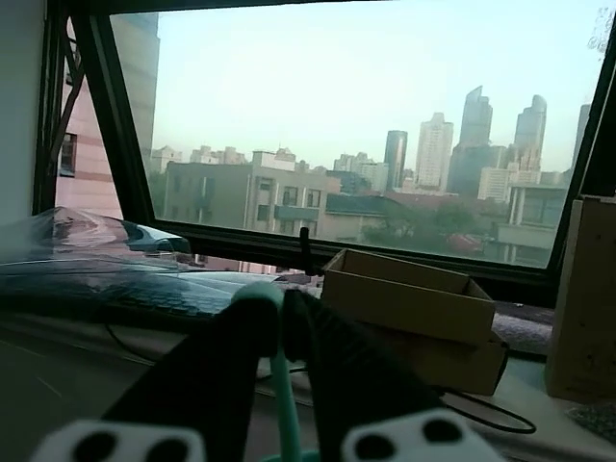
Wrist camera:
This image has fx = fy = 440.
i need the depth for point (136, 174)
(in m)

Around 0.698 m

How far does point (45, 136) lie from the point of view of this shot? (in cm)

Around 63.5 cm

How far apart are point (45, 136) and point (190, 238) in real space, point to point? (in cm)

Around 26.0 cm

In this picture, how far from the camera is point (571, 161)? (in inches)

Around 22.3 in

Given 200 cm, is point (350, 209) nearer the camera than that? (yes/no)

Yes

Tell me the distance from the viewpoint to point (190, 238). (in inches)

Around 29.4 in

